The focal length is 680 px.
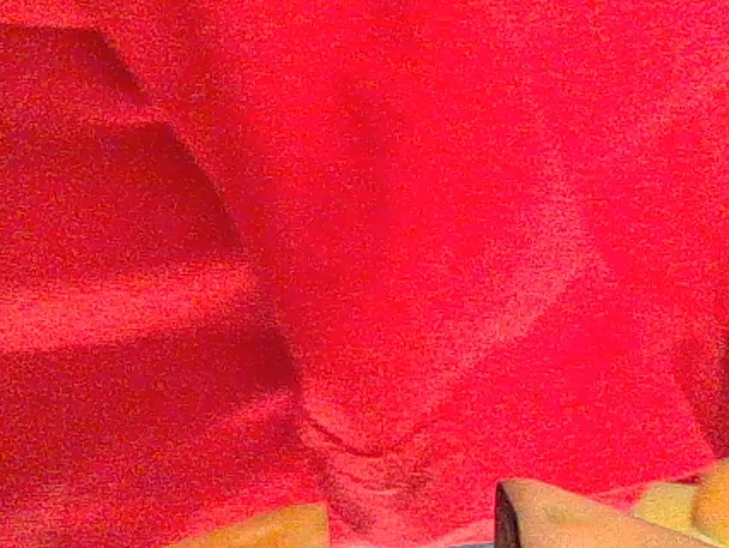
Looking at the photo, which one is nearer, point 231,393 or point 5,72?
point 5,72

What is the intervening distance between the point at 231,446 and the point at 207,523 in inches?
0.57

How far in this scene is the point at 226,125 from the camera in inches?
3.68

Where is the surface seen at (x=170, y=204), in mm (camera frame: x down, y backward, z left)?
(-10, -99, 28)

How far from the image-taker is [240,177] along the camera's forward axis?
9.7 cm

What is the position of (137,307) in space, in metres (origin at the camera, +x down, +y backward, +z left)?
(0.005, -0.102, 0.033)

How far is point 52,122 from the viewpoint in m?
0.09

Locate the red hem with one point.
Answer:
(411, 370)

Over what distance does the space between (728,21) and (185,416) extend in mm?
119

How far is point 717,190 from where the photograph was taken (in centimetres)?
15.9

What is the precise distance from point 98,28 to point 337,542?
105mm

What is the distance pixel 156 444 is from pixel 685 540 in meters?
0.08

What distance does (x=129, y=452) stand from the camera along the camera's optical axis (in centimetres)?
10.8

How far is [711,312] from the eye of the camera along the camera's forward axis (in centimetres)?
16.1

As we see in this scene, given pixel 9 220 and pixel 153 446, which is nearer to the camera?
pixel 9 220

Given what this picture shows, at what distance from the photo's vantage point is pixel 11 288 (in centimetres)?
9.1

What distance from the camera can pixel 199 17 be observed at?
0.284ft
